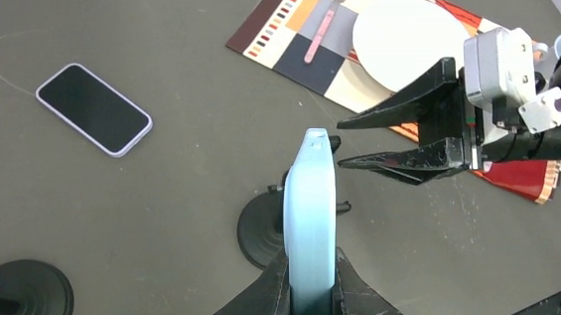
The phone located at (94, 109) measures 0.077 m across.
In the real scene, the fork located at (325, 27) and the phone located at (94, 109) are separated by 0.382 m, point to point.
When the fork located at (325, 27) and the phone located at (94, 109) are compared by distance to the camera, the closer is the phone.
